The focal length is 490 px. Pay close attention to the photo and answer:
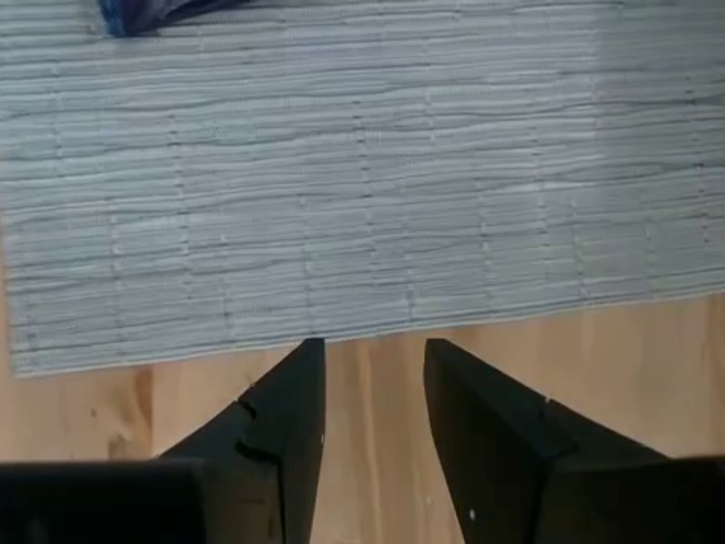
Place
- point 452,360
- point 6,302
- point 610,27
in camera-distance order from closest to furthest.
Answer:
point 452,360, point 6,302, point 610,27

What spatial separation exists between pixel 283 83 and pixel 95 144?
0.058 meters

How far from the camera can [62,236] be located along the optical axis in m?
0.136

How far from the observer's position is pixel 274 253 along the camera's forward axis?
145 millimetres

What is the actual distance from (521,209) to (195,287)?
10.3 cm

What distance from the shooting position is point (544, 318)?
157 mm

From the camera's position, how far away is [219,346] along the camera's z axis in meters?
0.141

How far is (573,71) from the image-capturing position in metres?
0.161

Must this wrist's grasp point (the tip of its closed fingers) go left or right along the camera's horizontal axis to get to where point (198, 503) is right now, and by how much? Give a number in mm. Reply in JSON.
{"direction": "left", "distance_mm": 17}

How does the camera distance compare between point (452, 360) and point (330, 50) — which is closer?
point (452, 360)

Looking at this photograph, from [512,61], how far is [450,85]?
0.022m

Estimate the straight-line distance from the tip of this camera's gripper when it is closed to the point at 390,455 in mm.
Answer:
54

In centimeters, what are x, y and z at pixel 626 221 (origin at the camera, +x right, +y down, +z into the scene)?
(8.5, -1.6, 16.2)

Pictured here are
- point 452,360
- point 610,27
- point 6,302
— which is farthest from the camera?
point 610,27

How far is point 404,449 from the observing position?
0.149 metres

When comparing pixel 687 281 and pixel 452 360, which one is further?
pixel 687 281

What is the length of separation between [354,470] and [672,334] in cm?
11.2

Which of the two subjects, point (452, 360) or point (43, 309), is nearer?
point (452, 360)

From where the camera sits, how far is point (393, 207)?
0.494ft

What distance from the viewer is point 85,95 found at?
0.139 metres

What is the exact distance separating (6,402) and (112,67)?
0.102m

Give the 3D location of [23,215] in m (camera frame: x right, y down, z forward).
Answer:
(-0.097, -0.016, 0.135)

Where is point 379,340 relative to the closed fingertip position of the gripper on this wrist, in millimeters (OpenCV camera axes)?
(0, 2, 40)

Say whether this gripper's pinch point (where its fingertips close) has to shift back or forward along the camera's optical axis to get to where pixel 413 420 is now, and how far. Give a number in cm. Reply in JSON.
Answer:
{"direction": "forward", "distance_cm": 4.1}

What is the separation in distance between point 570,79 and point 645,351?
91 mm

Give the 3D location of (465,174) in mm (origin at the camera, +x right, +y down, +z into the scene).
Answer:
(32, -30, 154)

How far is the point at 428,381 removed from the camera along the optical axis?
0.102 metres
